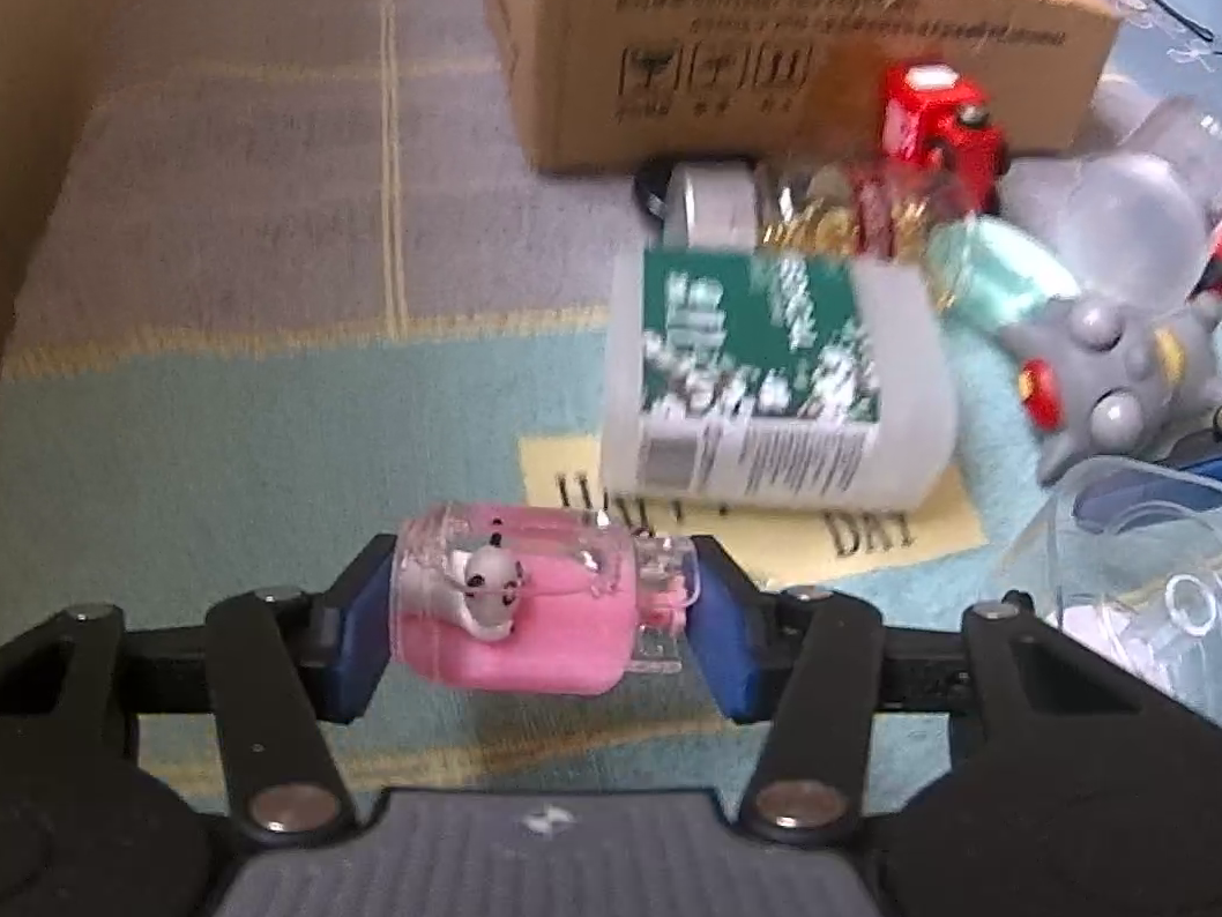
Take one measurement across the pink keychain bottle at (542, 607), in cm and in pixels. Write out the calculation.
Actual span ≈ 3.0 cm
Edges: (536, 692), (550, 509)
Span in pixels = √((550 − 536)² + (692 − 509)²) = 184 px
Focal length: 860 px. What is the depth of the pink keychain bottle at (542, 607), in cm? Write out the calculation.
Distance = focal length × actual span ÷ span in pixels = 860 × 3.0 ÷ 184 = 14.0 cm
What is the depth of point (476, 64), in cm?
35.3
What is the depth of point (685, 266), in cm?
21.1
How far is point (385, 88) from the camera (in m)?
0.34
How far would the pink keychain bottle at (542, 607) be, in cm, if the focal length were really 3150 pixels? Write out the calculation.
Distance = focal length × actual span ÷ span in pixels = 3150 × 3.0 ÷ 184 = 51.4 cm
